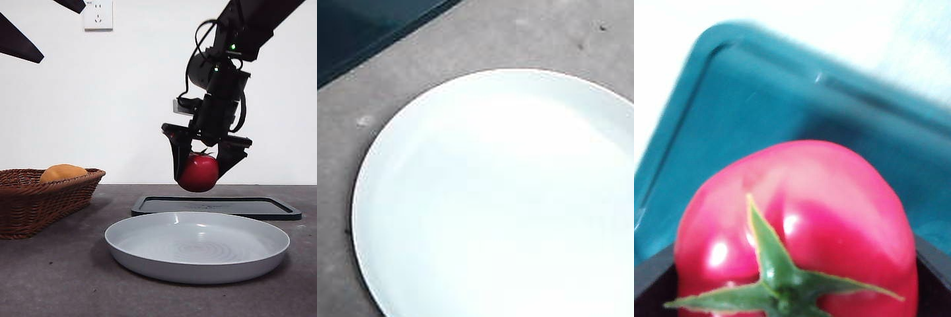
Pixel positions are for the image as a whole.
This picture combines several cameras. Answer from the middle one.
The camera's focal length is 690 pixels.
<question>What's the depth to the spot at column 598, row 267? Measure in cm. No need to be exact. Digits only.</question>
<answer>35</answer>
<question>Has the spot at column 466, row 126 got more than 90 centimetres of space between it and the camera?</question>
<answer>no</answer>
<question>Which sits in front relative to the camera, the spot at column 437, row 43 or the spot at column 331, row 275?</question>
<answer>spot at column 331, row 275</answer>
